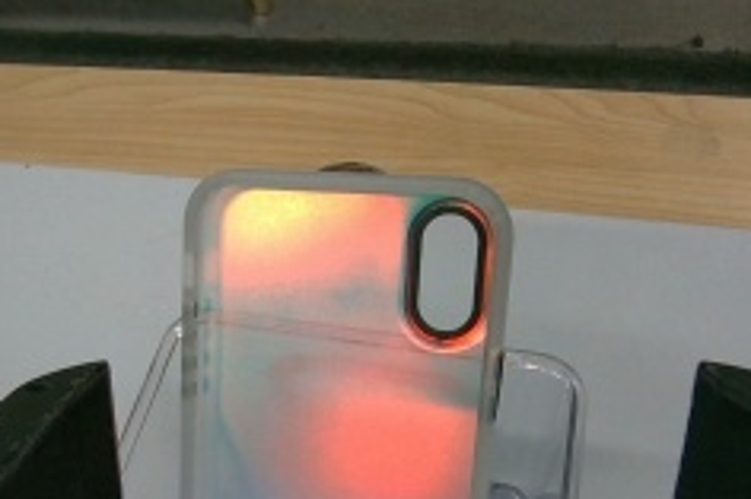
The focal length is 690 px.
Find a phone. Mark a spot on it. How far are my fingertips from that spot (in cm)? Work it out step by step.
Where the fingertips would meet: pixel (390, 392), depth ≈ 11.2 cm
Phone: pixel (348, 265), depth ≈ 15.5 cm
Forward = object depth − fingertip depth = 15.5 − 11.2 = 4.3 cm
Right of the fingertips ≈ -0.6 cm
Down from the fingertips ≈ -2.6 cm
Straight-line distance = √(forward² + right² + down²) = √(4.3² + (-0.6)² + (-2.6)²) = 5.1 cm
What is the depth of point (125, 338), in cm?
26.3
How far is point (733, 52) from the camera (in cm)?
119.6
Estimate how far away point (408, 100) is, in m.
0.340
